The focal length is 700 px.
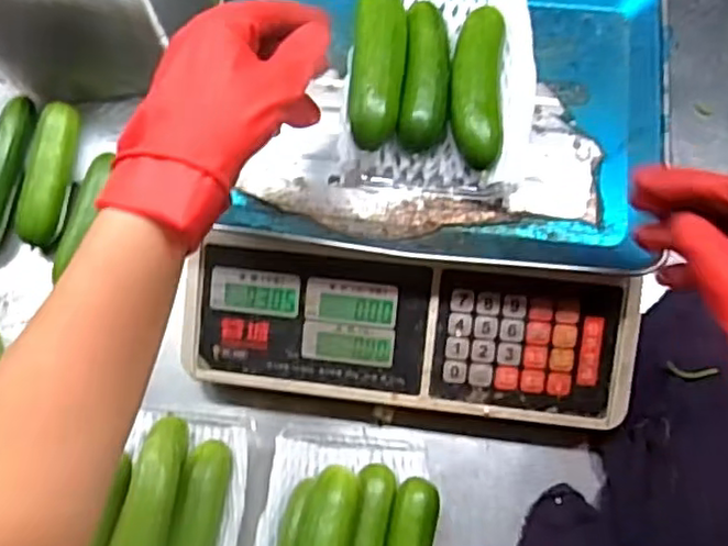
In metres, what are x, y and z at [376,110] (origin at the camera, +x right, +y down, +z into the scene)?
(0.008, -0.104, 0.441)

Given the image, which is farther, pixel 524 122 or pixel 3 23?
pixel 3 23

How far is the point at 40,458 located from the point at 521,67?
37.6cm

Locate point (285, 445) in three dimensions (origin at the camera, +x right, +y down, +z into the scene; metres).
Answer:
(-0.057, 0.124, 0.507)

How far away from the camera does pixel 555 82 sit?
0.50 m

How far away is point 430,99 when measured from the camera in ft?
1.48

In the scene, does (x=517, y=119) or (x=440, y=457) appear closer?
(x=517, y=119)

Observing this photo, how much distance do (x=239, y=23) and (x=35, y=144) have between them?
0.33 meters

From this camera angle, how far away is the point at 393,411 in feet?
1.72

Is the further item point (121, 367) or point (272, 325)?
point (272, 325)

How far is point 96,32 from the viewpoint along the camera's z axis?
0.51 meters

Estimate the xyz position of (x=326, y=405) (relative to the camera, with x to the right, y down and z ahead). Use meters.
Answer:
(-0.031, 0.105, 0.557)

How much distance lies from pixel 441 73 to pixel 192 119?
20.5 cm

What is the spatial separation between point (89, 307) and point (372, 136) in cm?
21.7

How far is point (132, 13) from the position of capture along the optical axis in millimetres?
485

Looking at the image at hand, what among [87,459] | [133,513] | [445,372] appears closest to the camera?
[87,459]

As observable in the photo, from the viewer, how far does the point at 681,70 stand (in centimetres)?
61.6

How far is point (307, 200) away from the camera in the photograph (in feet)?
1.58

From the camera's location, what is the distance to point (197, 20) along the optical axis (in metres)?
0.33

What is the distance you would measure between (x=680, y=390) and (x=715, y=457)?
5.2 centimetres

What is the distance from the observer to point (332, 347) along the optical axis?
501mm

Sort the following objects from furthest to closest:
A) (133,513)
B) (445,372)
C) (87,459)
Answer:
(445,372)
(133,513)
(87,459)

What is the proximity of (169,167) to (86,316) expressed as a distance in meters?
0.07
